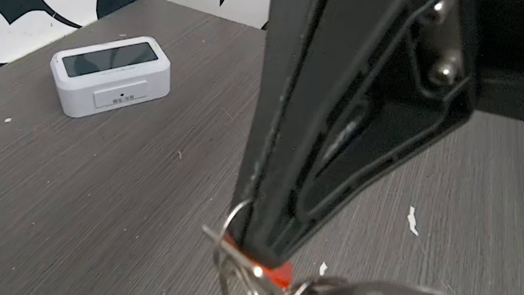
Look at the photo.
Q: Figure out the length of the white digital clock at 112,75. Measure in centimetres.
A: I'd say 13.4 centimetres.
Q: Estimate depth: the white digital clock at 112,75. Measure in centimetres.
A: It's roughly 48.7 centimetres from the lens.
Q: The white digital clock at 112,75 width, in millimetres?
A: It measures about 81 millimetres.
